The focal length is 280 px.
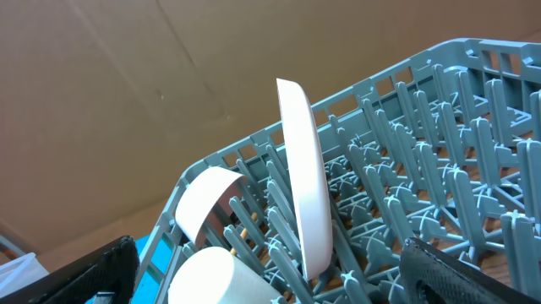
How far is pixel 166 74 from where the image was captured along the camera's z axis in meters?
0.571

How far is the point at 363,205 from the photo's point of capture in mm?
345

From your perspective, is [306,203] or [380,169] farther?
[380,169]

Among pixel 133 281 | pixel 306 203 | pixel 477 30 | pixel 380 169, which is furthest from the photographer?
pixel 477 30

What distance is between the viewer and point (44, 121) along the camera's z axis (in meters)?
0.628

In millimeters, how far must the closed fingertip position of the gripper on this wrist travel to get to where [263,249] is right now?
299

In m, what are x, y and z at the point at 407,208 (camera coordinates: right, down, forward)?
(0.162, 0.067, 0.317)

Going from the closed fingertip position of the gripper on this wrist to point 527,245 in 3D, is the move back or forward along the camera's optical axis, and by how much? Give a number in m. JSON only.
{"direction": "forward", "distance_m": 0.086}

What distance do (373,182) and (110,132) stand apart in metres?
0.593

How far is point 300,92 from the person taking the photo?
0.716 feet

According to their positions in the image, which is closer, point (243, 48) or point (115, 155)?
point (243, 48)

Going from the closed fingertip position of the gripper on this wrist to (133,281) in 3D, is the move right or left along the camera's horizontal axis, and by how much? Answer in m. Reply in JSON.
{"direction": "left", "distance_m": 0.047}

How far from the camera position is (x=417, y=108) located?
0.409 metres

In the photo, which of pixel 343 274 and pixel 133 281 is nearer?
pixel 133 281

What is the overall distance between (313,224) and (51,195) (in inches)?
32.80

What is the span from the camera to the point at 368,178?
0.300 m

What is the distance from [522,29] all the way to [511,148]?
1.187ft

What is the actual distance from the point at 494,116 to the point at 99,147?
29.54 inches

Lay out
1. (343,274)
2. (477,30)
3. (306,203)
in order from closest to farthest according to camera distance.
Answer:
(306,203) → (343,274) → (477,30)

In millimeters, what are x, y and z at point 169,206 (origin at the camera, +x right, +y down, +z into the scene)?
(-142, 80, 393)

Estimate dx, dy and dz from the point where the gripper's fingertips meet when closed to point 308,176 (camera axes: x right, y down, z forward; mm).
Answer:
(25, -19, 78)

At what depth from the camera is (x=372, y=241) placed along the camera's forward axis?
0.262 meters

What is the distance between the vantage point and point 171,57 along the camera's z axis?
553 mm

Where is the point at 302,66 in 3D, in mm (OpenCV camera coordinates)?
(69, -172, 556)

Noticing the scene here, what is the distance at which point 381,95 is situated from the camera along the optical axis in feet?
1.454

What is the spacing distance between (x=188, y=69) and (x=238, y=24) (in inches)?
5.40

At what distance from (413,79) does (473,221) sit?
0.260 metres
